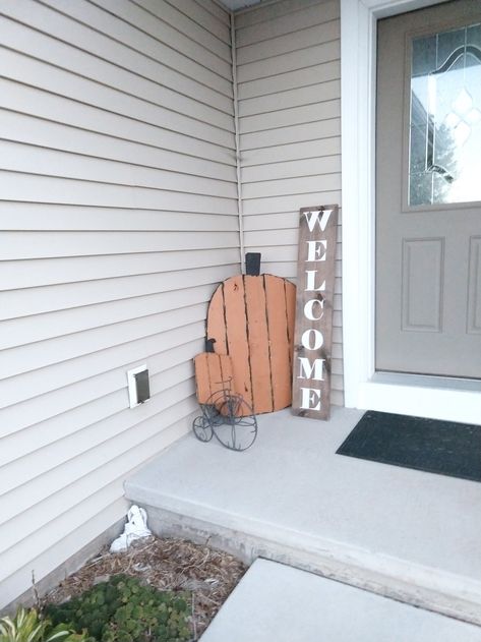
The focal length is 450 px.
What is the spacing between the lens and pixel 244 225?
2750 millimetres

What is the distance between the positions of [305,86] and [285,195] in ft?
1.89

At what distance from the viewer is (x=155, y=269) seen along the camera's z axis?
206cm

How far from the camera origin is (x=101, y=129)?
5.72ft

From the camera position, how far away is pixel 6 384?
1.44 metres

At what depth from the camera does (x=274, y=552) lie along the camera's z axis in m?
1.60

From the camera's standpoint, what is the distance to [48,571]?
62.4 inches

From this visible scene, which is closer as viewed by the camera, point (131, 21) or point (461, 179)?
point (131, 21)

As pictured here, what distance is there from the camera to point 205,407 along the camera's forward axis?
92.4 inches

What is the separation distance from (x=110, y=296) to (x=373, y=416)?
1.51 metres

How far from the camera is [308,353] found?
2.47 metres

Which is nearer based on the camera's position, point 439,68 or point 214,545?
point 214,545

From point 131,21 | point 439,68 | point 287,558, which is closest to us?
point 287,558

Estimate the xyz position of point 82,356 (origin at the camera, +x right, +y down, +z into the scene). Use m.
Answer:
(-0.60, 0.14, 1.71)

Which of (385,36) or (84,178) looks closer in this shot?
(84,178)

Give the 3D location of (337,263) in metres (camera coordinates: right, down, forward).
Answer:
(0.54, -0.32, 2.48)

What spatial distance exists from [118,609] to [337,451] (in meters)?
1.12

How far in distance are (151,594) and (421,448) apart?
130cm

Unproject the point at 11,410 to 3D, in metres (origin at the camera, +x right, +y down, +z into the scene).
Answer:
(-0.74, 0.29, 1.45)

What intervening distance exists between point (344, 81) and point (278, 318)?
4.19 feet

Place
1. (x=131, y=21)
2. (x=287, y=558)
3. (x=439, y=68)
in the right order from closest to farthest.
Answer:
(x=287, y=558)
(x=131, y=21)
(x=439, y=68)

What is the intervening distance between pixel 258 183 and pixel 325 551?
1979 mm

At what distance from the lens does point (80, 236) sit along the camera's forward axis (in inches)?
66.2
